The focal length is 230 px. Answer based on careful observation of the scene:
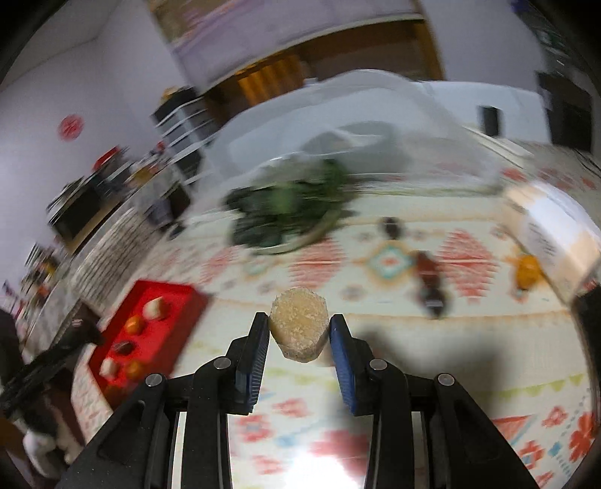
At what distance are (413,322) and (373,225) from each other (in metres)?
0.153

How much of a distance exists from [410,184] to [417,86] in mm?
167

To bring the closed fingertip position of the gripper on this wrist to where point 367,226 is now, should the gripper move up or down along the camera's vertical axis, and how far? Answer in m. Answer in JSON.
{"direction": "up", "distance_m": 0.082}

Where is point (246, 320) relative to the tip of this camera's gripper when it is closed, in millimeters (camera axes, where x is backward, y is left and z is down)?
(-136, 61, 36)

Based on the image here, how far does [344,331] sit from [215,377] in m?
0.060

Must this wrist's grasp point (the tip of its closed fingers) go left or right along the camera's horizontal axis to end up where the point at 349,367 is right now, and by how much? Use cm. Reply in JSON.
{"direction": "right", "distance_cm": 1.8}

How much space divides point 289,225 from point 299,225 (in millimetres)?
25

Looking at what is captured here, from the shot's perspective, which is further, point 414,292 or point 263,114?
point 263,114

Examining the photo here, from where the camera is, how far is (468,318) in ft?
0.527

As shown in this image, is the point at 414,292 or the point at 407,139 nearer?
the point at 414,292

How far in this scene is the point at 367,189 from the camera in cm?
35.1

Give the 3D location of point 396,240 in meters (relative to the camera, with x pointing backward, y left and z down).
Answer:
(-0.262, -0.121, -0.023)

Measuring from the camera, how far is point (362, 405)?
64 mm

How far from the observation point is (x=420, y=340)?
17.1 cm

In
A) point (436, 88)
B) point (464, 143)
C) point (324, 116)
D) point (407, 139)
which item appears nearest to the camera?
point (464, 143)

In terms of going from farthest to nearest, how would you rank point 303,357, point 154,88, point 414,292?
point 154,88 > point 414,292 > point 303,357

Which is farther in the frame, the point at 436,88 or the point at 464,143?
the point at 436,88

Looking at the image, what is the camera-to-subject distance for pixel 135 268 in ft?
2.317

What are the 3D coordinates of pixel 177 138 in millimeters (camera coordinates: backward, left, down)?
(-1269, 816, -828)

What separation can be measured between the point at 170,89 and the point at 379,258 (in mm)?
1726

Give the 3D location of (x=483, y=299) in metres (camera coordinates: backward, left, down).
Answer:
(-0.164, -0.177, 0.038)

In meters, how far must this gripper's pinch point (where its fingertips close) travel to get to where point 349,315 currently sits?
0.105

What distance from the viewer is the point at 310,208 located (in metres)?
0.291

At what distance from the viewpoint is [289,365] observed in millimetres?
204

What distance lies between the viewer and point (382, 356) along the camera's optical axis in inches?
6.93

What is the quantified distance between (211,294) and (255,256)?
0.089 meters

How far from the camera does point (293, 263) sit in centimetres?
30.6
